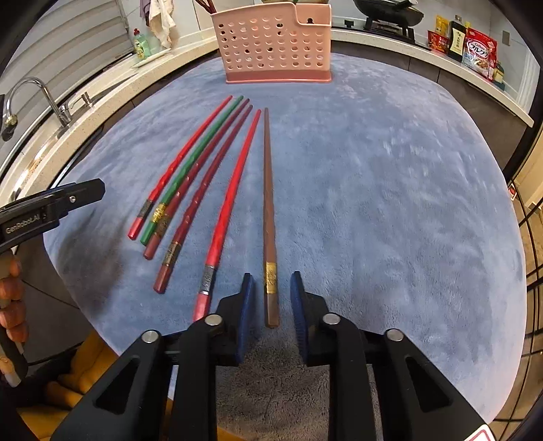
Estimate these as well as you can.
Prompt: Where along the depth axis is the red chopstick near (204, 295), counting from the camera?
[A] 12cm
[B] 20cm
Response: [A] 12cm

